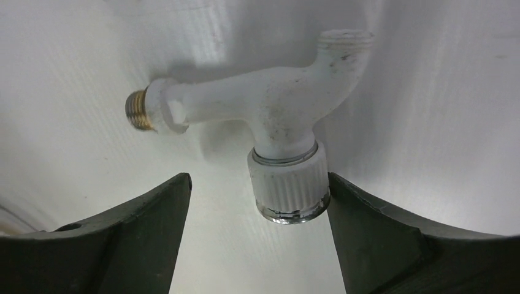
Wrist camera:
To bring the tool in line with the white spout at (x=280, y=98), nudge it right.
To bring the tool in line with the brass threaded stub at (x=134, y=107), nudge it left.
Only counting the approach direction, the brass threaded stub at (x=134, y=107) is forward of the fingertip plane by 1.5 cm.
